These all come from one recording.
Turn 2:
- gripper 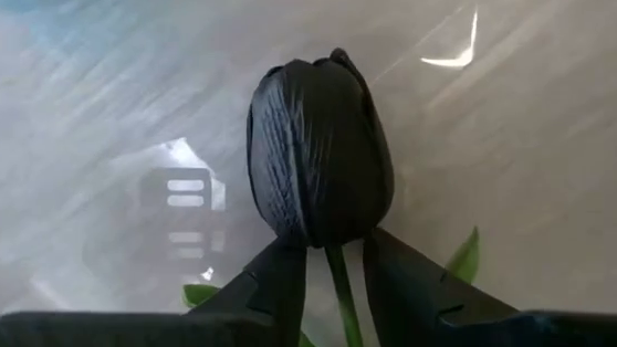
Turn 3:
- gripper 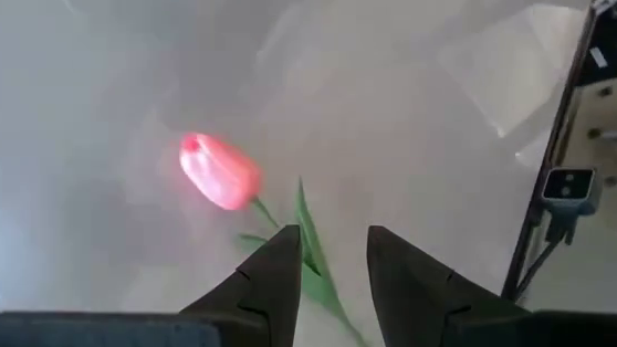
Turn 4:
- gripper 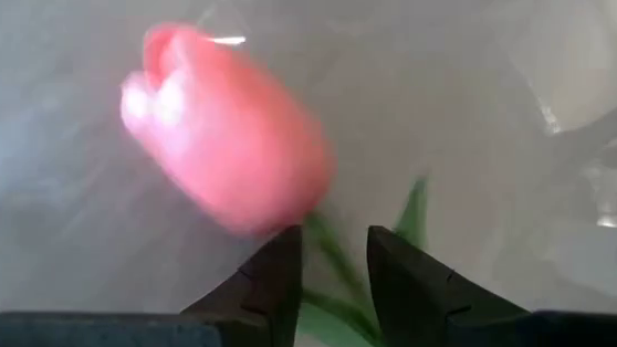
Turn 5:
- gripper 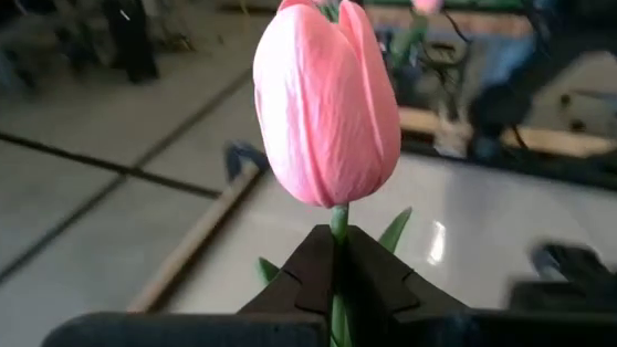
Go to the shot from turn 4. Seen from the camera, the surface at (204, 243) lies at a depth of 98 millimeters.
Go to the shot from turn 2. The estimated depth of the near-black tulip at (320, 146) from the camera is 78 millimeters.
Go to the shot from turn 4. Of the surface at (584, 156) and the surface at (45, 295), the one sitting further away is the surface at (584, 156).
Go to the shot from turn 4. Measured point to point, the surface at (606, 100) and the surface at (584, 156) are 34 millimeters apart.
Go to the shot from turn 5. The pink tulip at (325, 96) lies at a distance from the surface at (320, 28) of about 16 millimeters.
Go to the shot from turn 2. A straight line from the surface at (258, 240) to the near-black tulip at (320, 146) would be 46 millimeters long.
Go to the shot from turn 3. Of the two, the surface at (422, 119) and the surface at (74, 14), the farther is the surface at (422, 119).
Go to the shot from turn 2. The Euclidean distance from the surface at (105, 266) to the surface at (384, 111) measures 98 millimeters.
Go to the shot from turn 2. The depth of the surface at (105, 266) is 110 millimeters.
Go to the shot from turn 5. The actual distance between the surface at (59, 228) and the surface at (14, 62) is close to 1911 millimeters.
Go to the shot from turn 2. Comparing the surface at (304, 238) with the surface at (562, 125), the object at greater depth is the surface at (562, 125).
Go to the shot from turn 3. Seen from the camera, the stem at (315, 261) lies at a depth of 251 millimeters.
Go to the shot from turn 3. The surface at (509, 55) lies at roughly 398 millimeters from the camera.
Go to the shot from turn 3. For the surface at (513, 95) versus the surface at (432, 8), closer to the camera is the surface at (432, 8).
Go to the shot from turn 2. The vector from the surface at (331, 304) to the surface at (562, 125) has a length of 88 millimeters.
